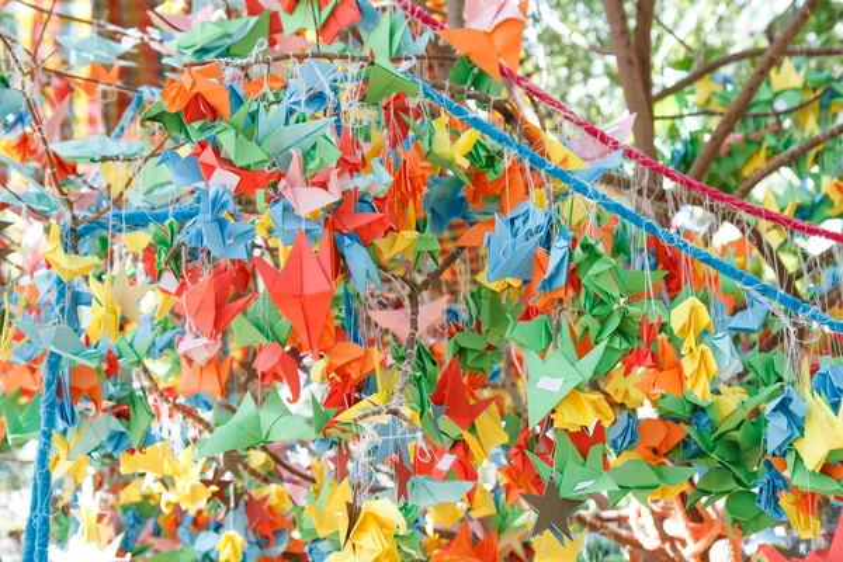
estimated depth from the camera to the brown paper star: 1.74 metres.
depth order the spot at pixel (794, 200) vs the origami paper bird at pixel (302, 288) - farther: The spot at pixel (794, 200).
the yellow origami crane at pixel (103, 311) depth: 1.79 metres.
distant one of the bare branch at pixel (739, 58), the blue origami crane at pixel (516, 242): The bare branch.
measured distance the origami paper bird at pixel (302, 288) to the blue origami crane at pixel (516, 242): 0.28 metres.
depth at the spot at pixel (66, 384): 1.79 metres.
